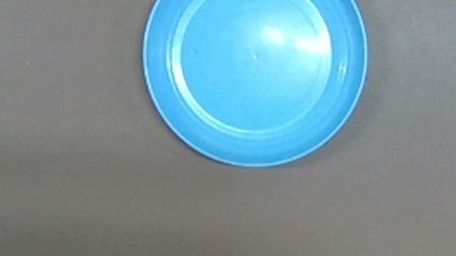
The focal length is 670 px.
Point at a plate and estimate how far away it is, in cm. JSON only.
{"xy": [253, 31], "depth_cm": 59.8}
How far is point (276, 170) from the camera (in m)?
0.615
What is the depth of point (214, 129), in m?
0.601
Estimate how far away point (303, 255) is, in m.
0.620
